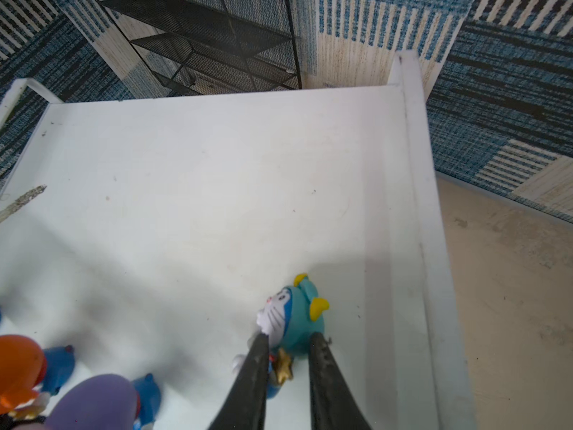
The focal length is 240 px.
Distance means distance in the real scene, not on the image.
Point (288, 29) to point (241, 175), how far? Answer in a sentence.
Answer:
The segment joining point (288, 29) and point (241, 175) has a length of 40.0 centimeters.
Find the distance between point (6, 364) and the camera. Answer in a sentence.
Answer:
The scene depth at point (6, 364) is 9.9 centimeters.
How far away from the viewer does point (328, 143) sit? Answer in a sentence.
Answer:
Point (328, 143) sits 15.5 centimeters from the camera.
